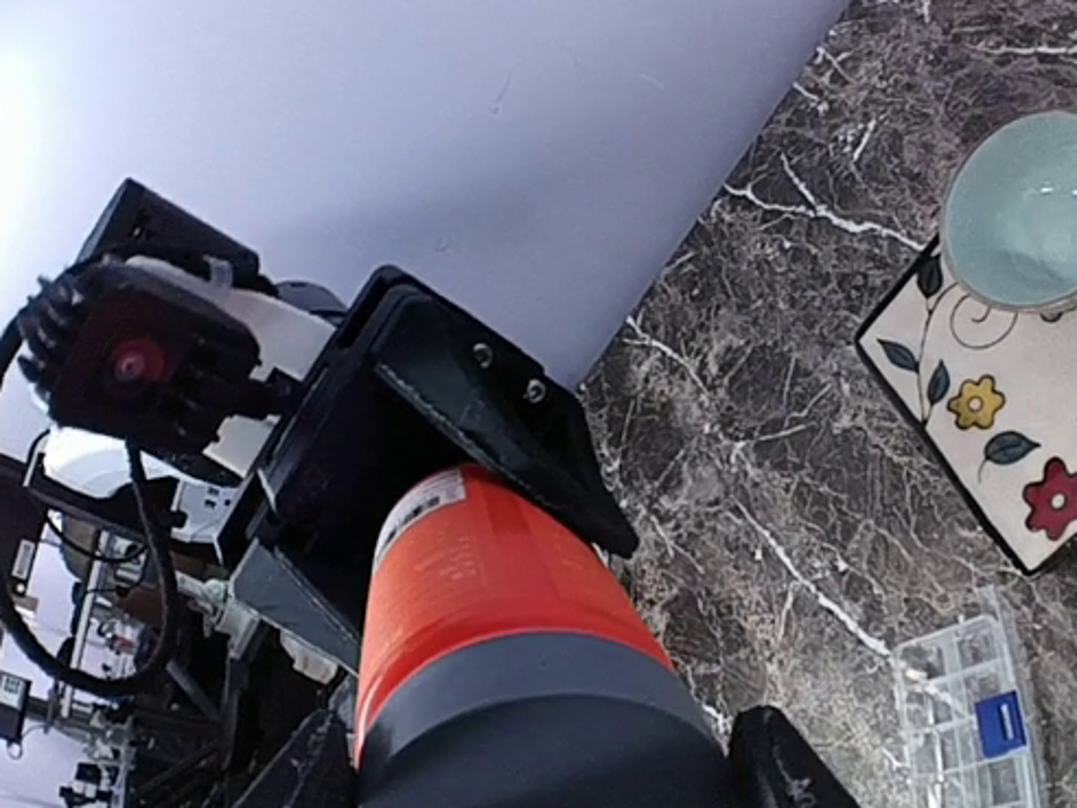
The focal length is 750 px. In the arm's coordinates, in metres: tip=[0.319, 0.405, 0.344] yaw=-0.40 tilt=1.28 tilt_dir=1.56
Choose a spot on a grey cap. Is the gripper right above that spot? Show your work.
Grey cap: at (543, 785)
Spot straight below the gripper: (544, 748)
Gap right in the picture ≈ 0.008 m
Gap up in the picture ≈ -0.006 m
Picture right, in the arm's axes = (cos(yaw), sin(yaw)) = (cos(-0.40), sin(-0.40)) = (0.921, -0.389)
Picture up, in the arm's axes = (-sin(yaw), cos(yaw)) = (0.389, 0.921)
Move = gap right × picture right + gap up × picture up = 0.008 × (0.921, -0.389) + (-0.006) × (0.389, 0.921) = (0.005, -0.009) m
Target = tip + move = (0.319, 0.405) + (0.005, -0.009) = (0.324, 0.396) m
Length of the move = √(0.005² + (-0.009)²) = 0.010 m
Lined up (within 0.02 m)? 0.010 < 0.02, so yes
